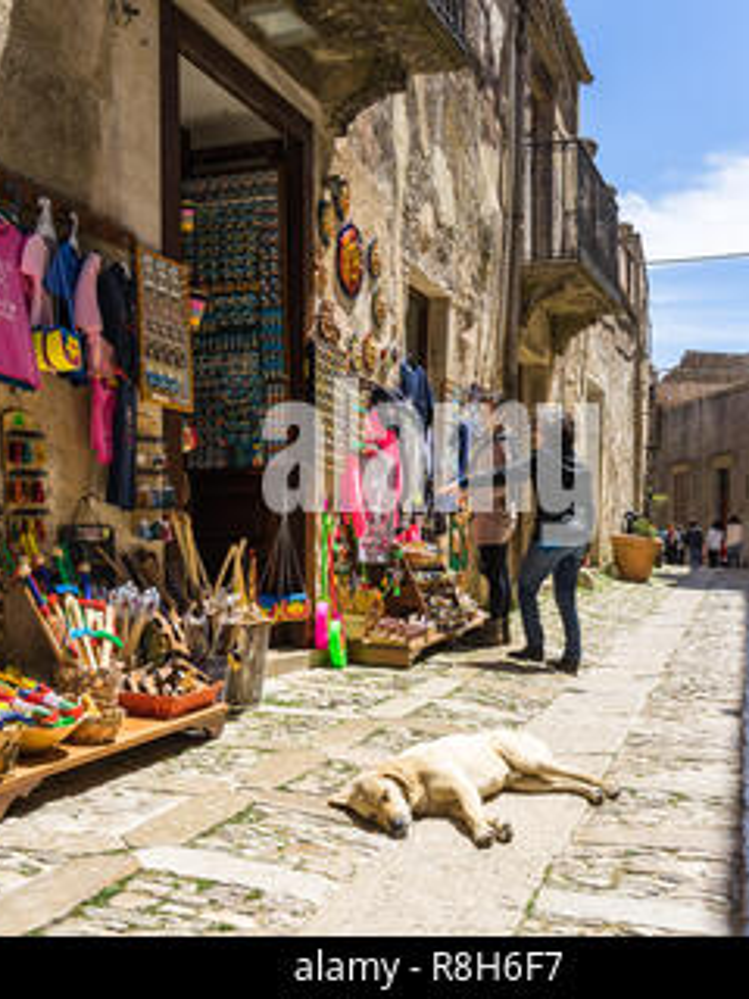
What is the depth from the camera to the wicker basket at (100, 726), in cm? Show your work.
Edge pixels: (69, 743), (122, 709)
True span across the view ≈ 23.7 cm
Apparent span = √((122 - 69)² + (743 - 709)²) = 63 px
Focal length ≈ 1010 px
Distance from the camera = focal length × true span / apparent span = 1010 × 23.7 / 63 = 380.0 cm
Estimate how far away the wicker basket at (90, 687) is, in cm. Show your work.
Edge pixels: (57, 684), (122, 684)
True span across the view ≈ 25.8 cm
Apparent span = 122 - 57 = 65 px
Distance from the camera = focal length × true span / apparent span = 1010 × 25.8 / 65 = 400.9 cm
